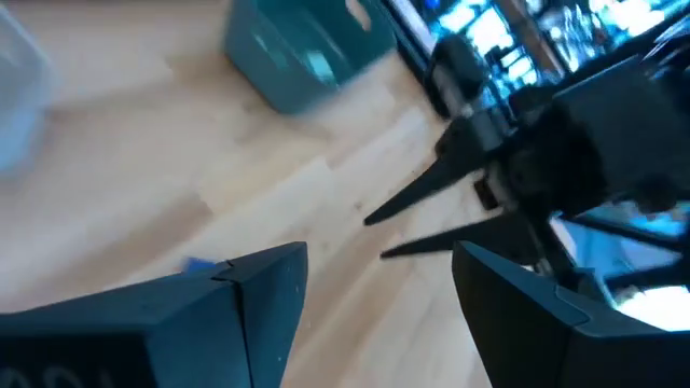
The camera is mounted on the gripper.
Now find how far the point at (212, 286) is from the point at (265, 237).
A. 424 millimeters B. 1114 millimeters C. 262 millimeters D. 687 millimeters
C. 262 millimeters
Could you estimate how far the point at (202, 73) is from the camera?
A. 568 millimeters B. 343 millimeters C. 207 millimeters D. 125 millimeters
B. 343 millimeters
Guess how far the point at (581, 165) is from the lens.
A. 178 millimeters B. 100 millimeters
A. 178 millimeters
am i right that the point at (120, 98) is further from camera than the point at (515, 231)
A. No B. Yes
B. Yes
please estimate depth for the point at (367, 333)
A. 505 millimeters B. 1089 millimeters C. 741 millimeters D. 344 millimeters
D. 344 millimeters
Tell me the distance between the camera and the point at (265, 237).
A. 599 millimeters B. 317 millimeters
B. 317 millimeters
